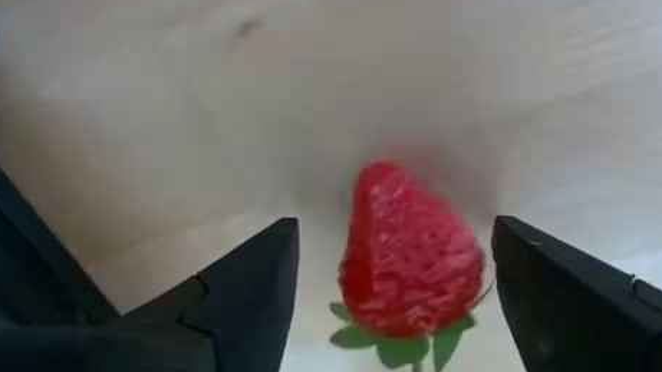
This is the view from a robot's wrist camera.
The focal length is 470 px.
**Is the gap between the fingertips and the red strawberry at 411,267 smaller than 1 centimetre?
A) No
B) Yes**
A)

